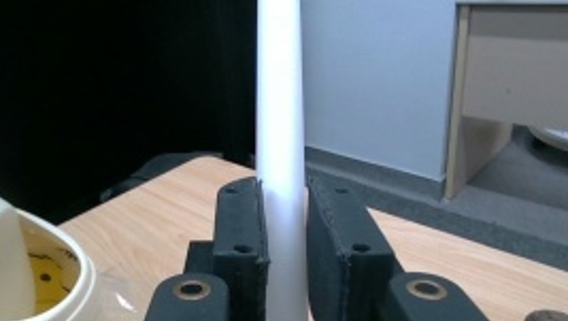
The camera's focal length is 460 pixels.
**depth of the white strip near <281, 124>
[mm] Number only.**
109

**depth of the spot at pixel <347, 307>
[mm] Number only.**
76

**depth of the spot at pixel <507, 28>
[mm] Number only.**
1374

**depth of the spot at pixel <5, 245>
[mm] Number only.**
271

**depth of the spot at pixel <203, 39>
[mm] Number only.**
1623

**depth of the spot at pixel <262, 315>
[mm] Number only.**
76

